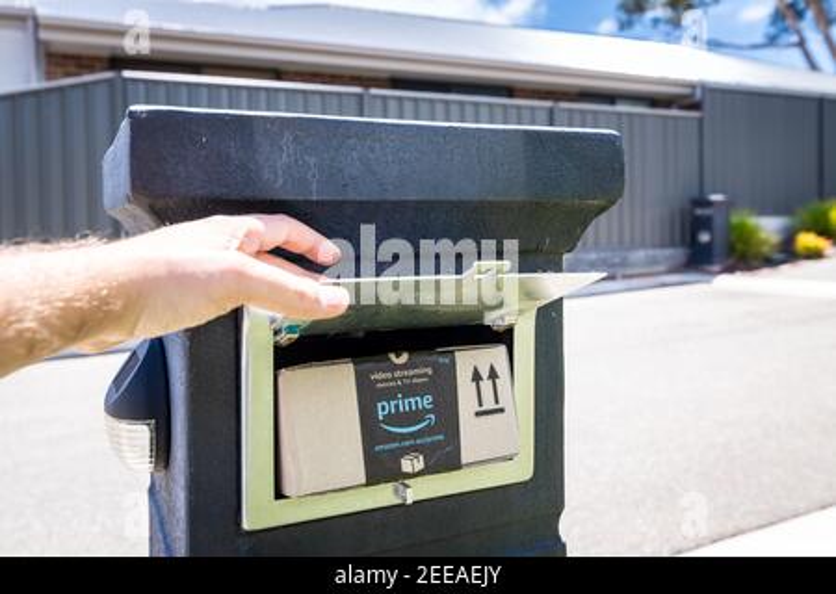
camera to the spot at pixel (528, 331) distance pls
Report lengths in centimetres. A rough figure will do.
126 centimetres
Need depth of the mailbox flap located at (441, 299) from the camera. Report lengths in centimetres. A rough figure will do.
115 centimetres
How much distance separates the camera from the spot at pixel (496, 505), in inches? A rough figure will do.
49 inches
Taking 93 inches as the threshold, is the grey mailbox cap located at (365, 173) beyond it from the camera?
Nope
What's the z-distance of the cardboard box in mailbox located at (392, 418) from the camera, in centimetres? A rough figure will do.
117 centimetres
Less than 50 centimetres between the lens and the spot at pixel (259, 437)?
Nope
